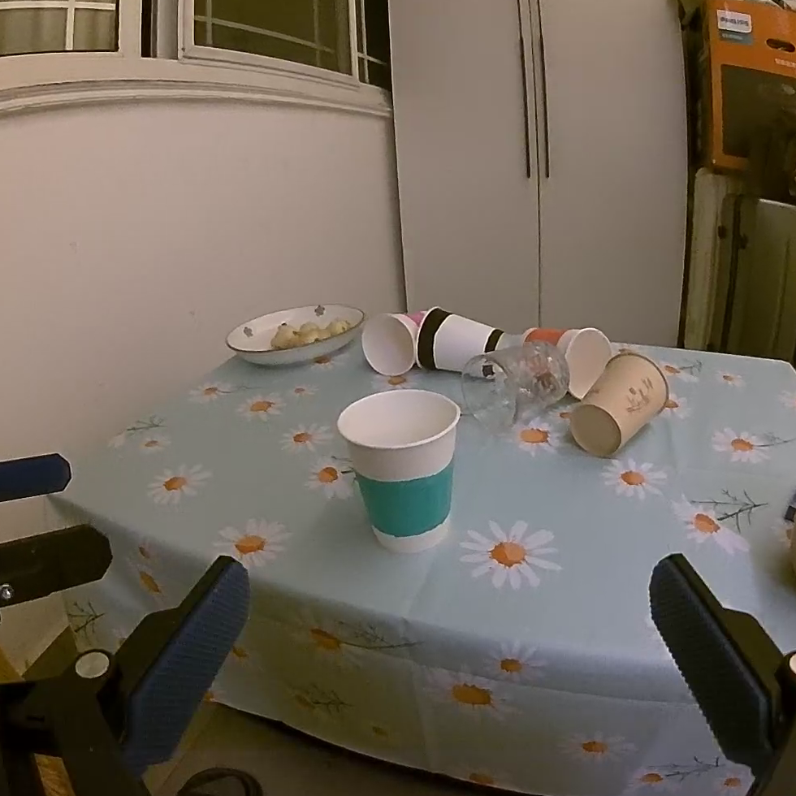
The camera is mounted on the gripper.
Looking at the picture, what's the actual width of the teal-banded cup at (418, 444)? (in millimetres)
From the image, the width of the teal-banded cup at (418, 444) is estimated at 62 millimetres.
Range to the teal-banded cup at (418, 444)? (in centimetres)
The distance from the camera to the teal-banded cup at (418, 444) is 28.0 centimetres.
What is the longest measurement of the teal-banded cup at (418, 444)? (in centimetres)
The overall length of the teal-banded cup at (418, 444) works out to 10.7 centimetres.
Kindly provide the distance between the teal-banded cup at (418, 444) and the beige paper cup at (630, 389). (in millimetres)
The Euclidean distance from the teal-banded cup at (418, 444) to the beige paper cup at (630, 389) measures 220 millimetres.
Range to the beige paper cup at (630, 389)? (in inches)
The beige paper cup at (630, 389) has a depth from the camera of 16.1 inches.
